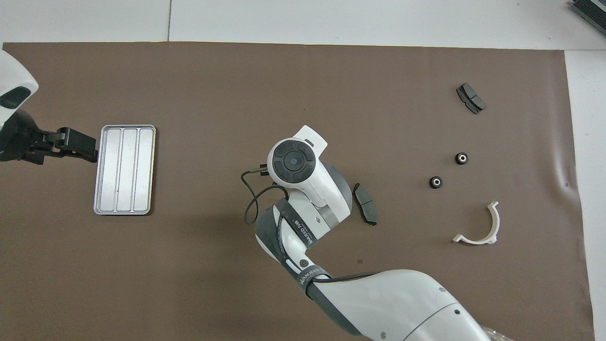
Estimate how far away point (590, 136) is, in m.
0.896
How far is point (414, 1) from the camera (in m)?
0.964
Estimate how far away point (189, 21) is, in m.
0.938
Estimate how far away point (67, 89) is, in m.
0.911
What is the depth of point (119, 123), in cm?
89.2
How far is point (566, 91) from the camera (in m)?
0.919
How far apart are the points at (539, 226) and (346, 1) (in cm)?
82.6
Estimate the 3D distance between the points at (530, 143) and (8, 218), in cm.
141.4
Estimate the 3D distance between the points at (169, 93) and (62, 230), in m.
0.458
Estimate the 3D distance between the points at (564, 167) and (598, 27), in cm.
43.4
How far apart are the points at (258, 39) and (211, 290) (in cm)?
70.2
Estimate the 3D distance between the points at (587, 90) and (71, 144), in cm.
123.8
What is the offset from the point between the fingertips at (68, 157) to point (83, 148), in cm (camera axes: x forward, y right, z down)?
-6.9, 7.2, -1.2
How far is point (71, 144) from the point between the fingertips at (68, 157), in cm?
11.6
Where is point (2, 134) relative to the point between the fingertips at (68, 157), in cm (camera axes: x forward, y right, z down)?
-15.8, 3.4, -2.3
